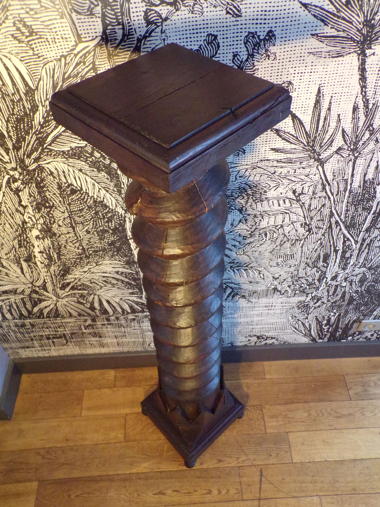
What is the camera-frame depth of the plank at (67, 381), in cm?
169.2
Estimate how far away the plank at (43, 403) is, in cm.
162.9
